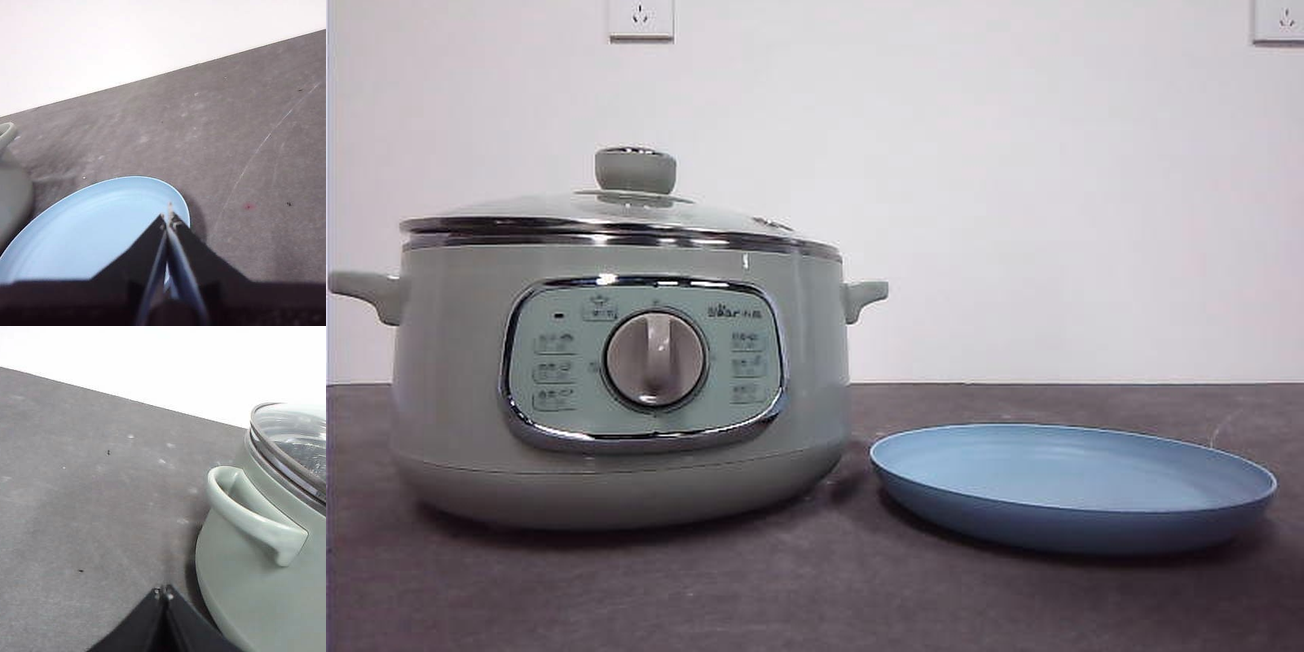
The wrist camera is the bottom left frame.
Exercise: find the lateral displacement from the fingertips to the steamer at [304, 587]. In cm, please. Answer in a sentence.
The lateral move that lines the hand up with the steamer at [304, 587] is 7.6 cm to the right.

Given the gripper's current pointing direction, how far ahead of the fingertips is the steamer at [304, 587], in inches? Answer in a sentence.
Counting only the direction the gripper points, the steamer at [304, 587] is ahead of the jaw tips by 2.4 in.

